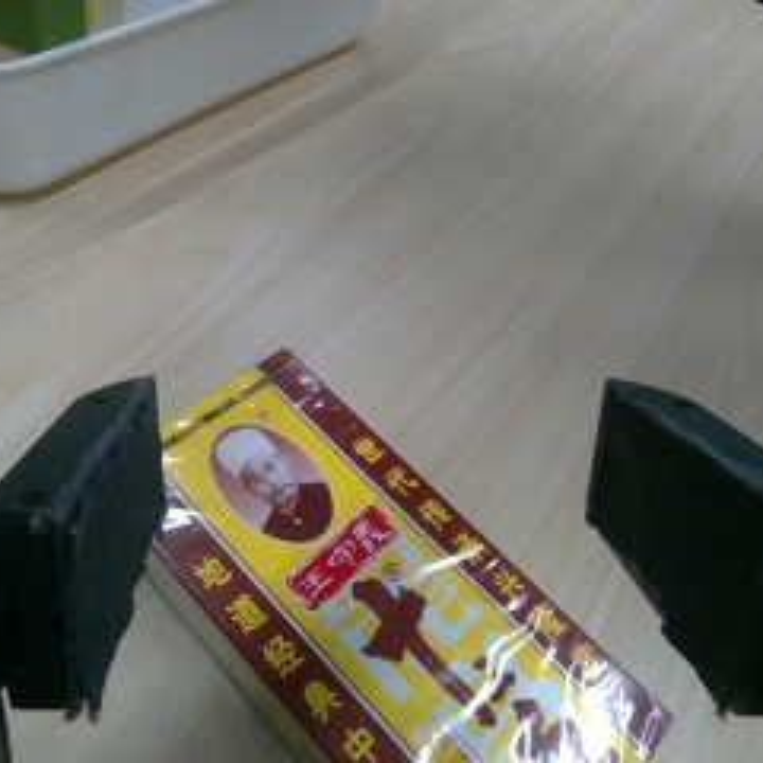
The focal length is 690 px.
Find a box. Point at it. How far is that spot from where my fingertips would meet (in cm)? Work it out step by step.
Where the fingertips would meet: at (377, 427), depth ≈ 11.4 cm
Box: at (405, 656), depth ≈ 13.9 cm
Ahead = object depth - fingertip depth = 13.9 - 11.4 = 2.5 cm
Right of the fingertips ≈ 0.8 cm
Down from the fingertips ≈ 4.8 cm
Straight-line distance = √(ahead² + right² + down²) = √(2.5² + 0.8² + 4.8²) = 5.5 cm
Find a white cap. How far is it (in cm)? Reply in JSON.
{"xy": [246, 443], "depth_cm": 16.1}
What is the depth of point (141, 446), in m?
0.090
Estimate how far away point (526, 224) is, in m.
0.270
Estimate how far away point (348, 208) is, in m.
0.255
